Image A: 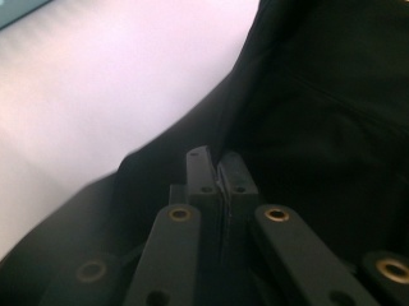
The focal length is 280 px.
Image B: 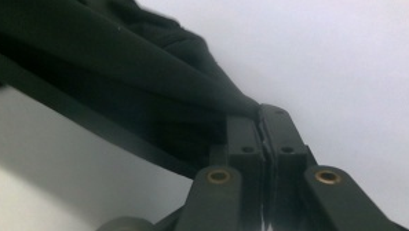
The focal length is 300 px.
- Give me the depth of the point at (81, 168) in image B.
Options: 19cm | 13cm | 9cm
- 19cm
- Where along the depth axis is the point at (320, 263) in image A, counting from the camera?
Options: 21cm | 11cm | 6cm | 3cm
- 6cm
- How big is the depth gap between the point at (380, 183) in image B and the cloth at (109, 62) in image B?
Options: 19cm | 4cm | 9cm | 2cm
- 4cm
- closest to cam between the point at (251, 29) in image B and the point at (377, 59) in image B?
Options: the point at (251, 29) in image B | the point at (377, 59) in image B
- the point at (377, 59) in image B
